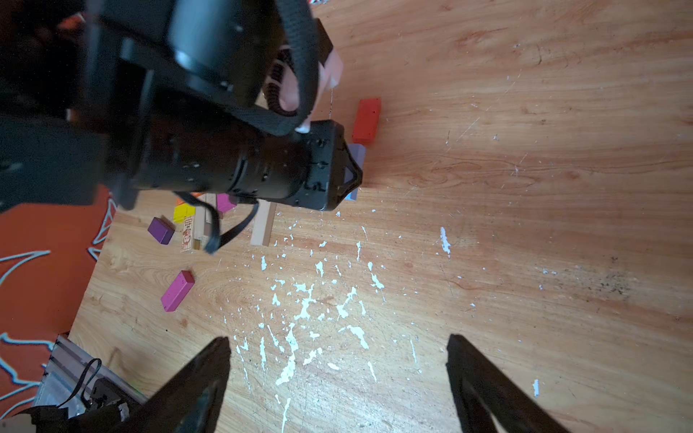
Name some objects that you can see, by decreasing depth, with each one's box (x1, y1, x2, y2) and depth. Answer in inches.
- purple block: [148, 217, 174, 245], 18.8 in
- yellow block: [173, 204, 195, 223], 18.3 in
- wooden block: [193, 194, 207, 241], 17.2 in
- wooden block: [181, 216, 201, 253], 16.9 in
- magenta block: [161, 270, 195, 312], 16.1 in
- wooden block: [250, 200, 276, 246], 14.8 in
- red block: [352, 98, 381, 145], 13.7 in

